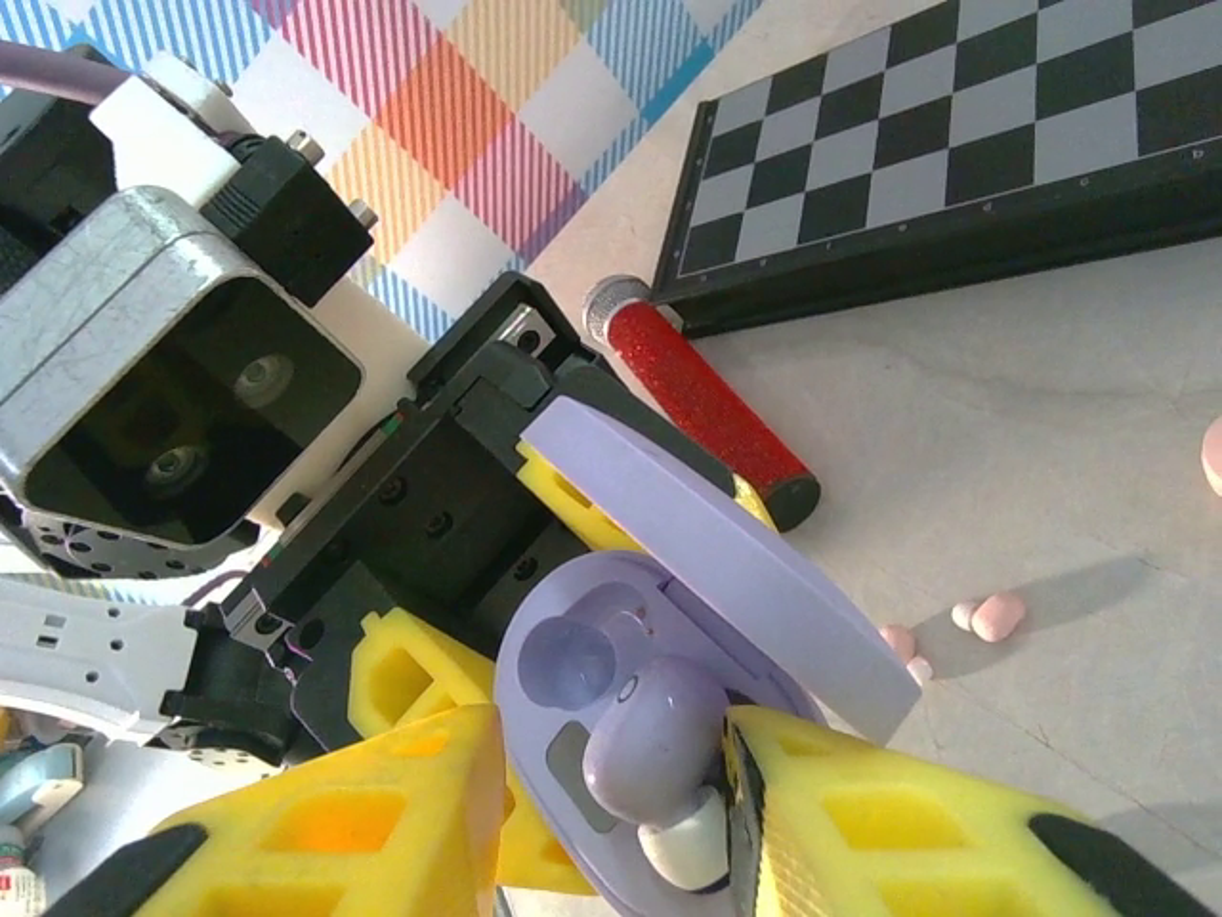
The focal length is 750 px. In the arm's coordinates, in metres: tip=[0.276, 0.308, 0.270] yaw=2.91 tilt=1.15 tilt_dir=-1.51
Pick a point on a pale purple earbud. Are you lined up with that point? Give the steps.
Pale purple earbud: pixel (652, 749)
Going straight down, the gripper lands at: (621, 747)
Gap right in the picture ≈ 0.004 m
Gap up in the picture ≈ 0.000 m
Picture right, in the arm's axes = (cos(yaw), sin(yaw)) = (cos(2.91), sin(2.91)) = (-0.973, 0.230)
Picture up, in the arm's axes = (-sin(yaw), cos(yaw)) = (-0.230, -0.973)
Move = gap right × picture right + gap up × picture up = 0.004 × (-0.973, 0.230) + 0.000 × (-0.230, -0.973) = (-0.004, 0.001) m
Target = tip + move = (0.276, 0.308) + (-0.004, 0.001) = (0.272, 0.309) m
Distance to move = √((-0.004)² + 0.001²) = 0.004 m
Lined up (within 0.02 m)? 0.004 < 0.02, so yes
